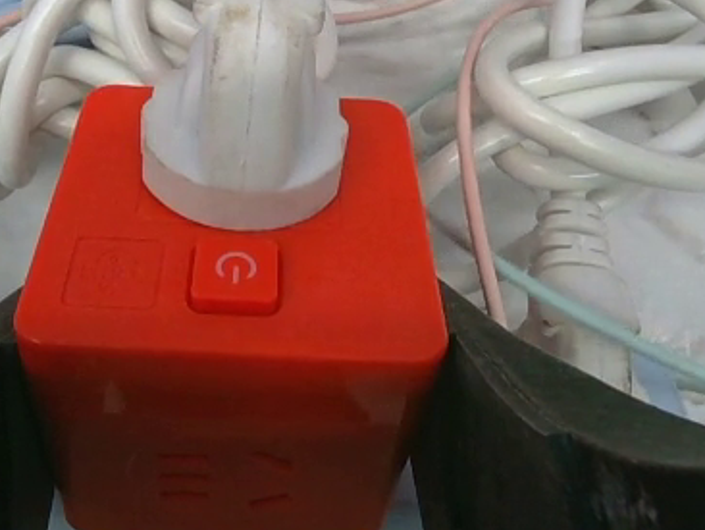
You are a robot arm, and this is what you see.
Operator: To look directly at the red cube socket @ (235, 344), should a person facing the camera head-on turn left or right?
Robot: Right.
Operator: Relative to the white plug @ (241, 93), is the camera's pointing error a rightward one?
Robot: Yes.
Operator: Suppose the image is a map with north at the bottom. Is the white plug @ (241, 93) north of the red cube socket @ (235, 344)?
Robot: No.
